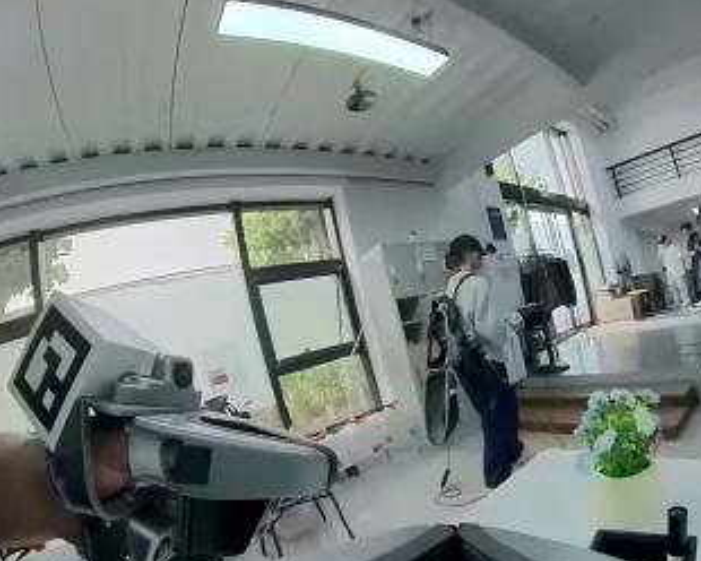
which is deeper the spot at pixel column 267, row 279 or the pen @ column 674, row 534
The spot at pixel column 267, row 279
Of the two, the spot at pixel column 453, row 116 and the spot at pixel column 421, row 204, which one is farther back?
The spot at pixel column 421, row 204
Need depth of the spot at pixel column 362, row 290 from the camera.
Approximately 3.29 m
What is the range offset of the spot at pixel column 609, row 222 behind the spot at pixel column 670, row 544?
Approximately 4.22 m
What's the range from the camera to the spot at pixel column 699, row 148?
Approximately 4.00 m
